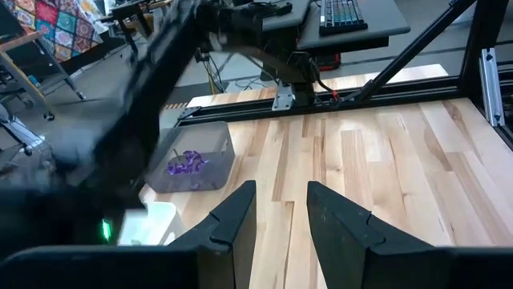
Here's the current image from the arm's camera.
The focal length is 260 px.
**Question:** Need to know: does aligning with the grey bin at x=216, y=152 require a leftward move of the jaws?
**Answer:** Yes

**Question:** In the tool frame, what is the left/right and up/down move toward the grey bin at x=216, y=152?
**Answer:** 3.6 inches left and 5.0 inches down

